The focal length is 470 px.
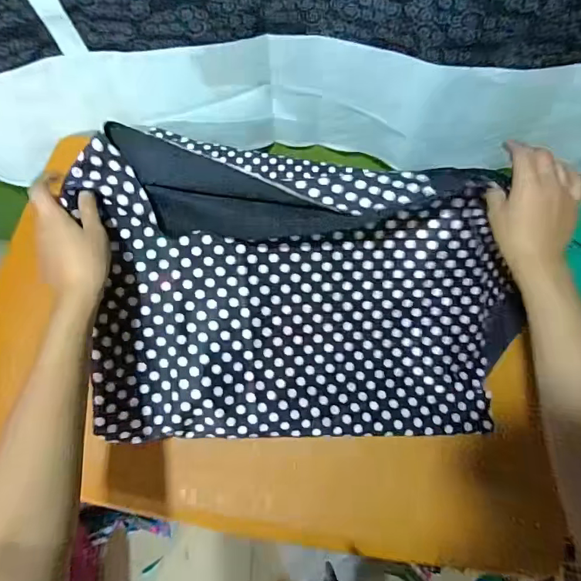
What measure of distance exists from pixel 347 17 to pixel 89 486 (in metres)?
0.603

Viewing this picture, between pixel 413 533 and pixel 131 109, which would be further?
pixel 131 109

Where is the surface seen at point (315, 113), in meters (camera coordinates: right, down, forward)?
(0.037, -0.266, 0.703)

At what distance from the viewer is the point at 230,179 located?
491mm

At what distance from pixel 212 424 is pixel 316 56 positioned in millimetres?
470

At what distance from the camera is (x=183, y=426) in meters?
0.525

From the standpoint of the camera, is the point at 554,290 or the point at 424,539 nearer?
the point at 554,290

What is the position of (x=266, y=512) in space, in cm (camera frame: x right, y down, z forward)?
(-2.9, 25.7, 54.8)

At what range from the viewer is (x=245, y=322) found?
0.527m

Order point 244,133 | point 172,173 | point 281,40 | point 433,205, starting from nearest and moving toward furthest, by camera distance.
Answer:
1. point 172,173
2. point 433,205
3. point 281,40
4. point 244,133

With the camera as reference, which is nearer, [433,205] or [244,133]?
[433,205]

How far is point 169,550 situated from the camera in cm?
114.6

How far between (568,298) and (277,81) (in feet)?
1.490

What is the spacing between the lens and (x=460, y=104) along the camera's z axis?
2.027ft

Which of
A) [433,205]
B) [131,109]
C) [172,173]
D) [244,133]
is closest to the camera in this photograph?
[172,173]

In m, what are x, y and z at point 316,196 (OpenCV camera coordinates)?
(0.027, -0.098, 0.489)

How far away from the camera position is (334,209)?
0.479 metres

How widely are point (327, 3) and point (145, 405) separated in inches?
19.17

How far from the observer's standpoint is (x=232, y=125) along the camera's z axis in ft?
2.351

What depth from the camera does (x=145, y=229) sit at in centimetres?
49.8

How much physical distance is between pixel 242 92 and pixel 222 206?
251 millimetres

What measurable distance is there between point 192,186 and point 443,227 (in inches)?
11.08

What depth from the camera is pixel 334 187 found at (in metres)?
0.490
